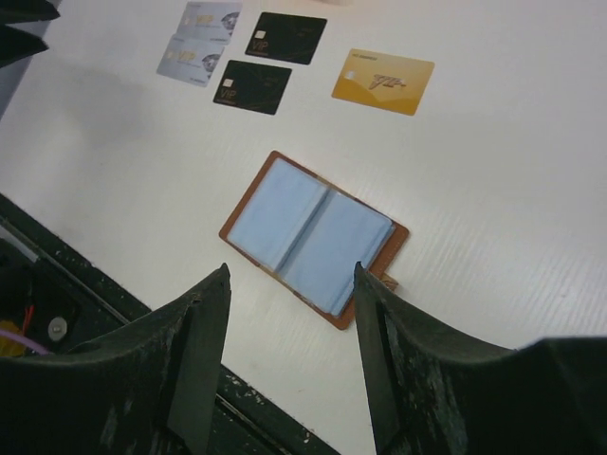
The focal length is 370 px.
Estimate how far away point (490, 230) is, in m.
0.29
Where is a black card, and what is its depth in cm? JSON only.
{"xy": [283, 37], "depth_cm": 40.1}
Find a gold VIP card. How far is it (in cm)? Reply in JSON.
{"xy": [382, 81], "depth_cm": 35.1}
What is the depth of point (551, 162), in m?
0.29
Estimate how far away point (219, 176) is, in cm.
39.7
